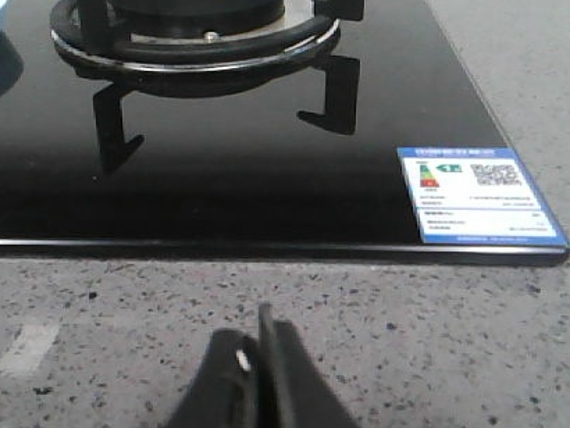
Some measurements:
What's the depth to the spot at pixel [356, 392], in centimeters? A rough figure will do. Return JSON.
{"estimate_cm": 19}
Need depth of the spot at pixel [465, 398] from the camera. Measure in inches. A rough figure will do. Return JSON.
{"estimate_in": 7}
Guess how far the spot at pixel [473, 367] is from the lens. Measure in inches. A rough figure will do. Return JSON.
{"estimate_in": 8}
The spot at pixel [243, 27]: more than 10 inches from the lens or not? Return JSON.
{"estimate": true}
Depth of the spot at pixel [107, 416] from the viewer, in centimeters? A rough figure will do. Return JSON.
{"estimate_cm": 18}
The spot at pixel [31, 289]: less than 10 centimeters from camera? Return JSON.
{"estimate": false}
